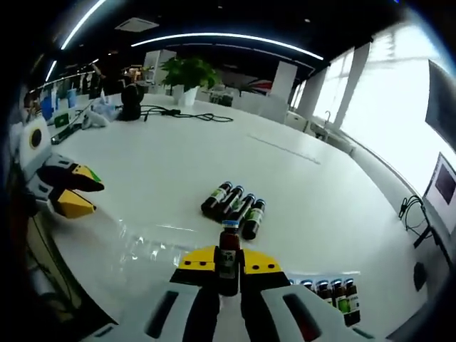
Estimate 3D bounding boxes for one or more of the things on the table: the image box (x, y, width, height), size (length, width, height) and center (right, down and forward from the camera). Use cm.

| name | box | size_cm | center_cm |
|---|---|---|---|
| black object | [242, 199, 24, 41] | [6.4, 2.0, 1.8] | [3.5, 6.4, 19.2] |
| black object | [201, 182, 31, 35] | [6.6, 1.7, 1.8] | [-1.4, 3.9, 21.3] |
| black object | [214, 186, 30, 36] | [6.5, 1.9, 1.7] | [0.4, 4.7, 20.8] |

